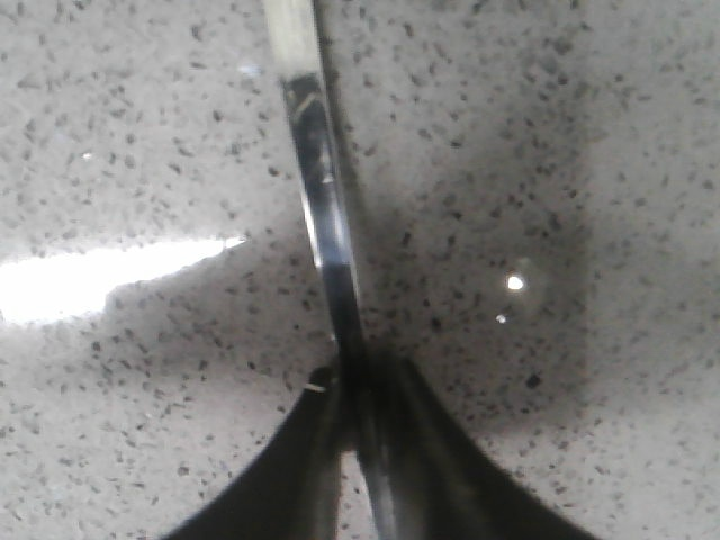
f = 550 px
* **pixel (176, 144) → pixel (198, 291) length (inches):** 1.2
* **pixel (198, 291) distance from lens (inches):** 4.6
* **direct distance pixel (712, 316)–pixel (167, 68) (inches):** 5.0
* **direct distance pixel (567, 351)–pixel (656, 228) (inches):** 1.3
